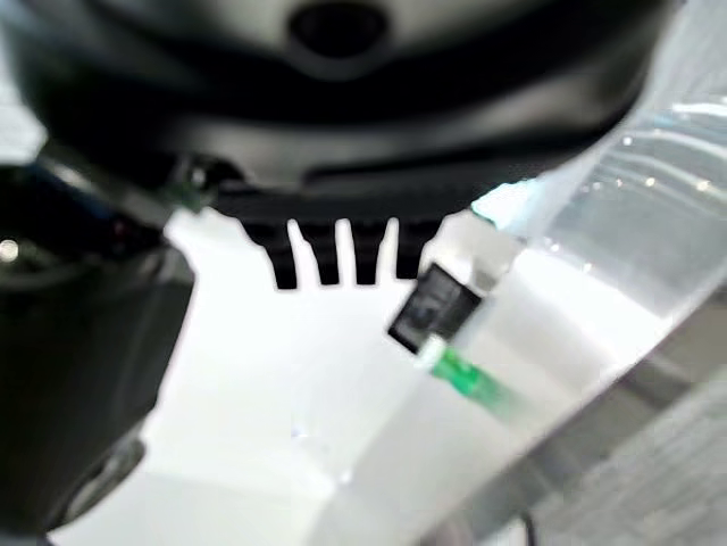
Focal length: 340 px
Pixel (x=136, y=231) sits 78 mm from the camera.
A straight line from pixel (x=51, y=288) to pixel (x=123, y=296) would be 13 mm long.
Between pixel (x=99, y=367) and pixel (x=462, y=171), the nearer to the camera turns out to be pixel (x=462, y=171).
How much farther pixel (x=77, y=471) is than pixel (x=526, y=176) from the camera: 27 mm.
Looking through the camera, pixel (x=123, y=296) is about 78 mm away.
